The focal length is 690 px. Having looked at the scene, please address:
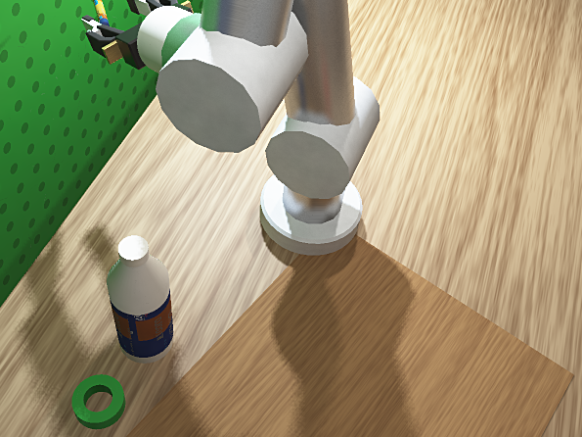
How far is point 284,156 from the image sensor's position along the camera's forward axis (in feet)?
2.700

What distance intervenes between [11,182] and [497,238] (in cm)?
72.5

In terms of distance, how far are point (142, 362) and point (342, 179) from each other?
0.322m

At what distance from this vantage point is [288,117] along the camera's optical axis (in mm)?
820

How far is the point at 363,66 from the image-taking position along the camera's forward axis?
1200mm

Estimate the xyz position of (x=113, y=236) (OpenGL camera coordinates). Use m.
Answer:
(-0.240, -0.024, -0.931)

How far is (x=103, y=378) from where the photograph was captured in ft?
2.580

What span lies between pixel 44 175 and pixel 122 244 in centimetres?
50.1

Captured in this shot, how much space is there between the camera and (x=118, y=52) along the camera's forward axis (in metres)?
0.764

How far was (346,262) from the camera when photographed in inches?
37.01

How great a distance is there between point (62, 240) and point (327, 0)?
1.585ft

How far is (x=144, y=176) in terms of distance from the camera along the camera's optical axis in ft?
3.282

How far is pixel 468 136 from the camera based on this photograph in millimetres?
1116

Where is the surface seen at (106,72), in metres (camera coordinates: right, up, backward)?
(-0.327, 0.259, -1.213)

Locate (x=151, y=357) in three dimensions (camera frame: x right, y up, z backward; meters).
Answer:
(-0.165, -0.164, -0.814)

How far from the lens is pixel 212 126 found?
65.1 cm

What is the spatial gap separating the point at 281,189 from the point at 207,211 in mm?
109
